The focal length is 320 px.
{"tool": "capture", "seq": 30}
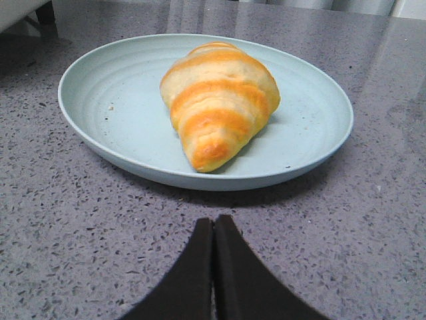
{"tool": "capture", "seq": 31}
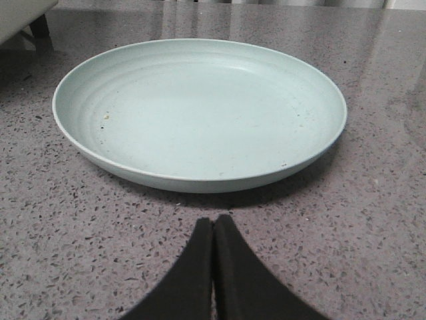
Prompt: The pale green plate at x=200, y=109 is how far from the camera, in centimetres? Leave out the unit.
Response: 26.5

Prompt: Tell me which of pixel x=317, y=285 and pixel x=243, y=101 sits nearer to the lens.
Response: pixel x=317, y=285

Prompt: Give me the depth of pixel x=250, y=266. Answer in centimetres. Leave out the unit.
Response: 8.1

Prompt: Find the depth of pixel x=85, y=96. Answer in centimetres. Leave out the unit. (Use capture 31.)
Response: 25.5

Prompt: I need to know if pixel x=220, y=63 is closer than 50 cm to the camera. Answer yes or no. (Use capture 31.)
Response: yes

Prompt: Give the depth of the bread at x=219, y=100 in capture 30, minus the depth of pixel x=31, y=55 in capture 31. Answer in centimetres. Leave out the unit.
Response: -13.8

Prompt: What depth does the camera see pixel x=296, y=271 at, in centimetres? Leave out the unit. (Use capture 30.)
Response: 15.8

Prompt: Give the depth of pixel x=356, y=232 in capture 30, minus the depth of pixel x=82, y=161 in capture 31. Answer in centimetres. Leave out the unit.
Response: -3.2

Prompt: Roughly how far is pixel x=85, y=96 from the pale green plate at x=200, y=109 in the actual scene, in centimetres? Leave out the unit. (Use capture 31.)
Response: 9.0

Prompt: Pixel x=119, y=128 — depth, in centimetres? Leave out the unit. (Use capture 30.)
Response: 23.0

